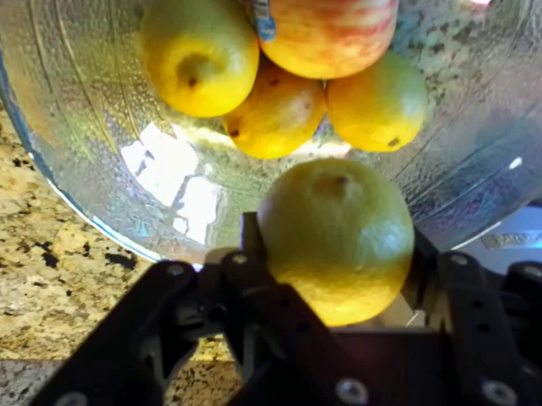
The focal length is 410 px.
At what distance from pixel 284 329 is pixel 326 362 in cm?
1.4

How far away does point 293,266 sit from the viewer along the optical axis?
0.131 m

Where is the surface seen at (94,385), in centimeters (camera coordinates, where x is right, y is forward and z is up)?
(-3.3, 7.6, -3.4)

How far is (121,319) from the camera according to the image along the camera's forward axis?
9.4 cm

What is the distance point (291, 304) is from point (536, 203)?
1.295ft

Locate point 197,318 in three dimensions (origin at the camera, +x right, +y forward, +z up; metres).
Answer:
(-0.021, 0.116, -0.033)

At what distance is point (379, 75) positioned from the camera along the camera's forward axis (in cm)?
23.9

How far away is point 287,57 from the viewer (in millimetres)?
202

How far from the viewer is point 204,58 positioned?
0.187 metres

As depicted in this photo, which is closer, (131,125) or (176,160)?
(131,125)

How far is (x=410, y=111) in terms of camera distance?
0.796 ft

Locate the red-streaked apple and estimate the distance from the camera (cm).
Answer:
[329, 34], 18.9 cm

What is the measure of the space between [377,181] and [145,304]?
8.4 cm

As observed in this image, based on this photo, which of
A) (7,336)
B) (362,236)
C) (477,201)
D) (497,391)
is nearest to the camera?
(497,391)

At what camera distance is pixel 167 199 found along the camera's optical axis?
0.891 ft

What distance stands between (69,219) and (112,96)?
0.169m

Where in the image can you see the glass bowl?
(77, 136)

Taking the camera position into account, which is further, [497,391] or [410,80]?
[410,80]

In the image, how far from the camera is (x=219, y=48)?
188 millimetres
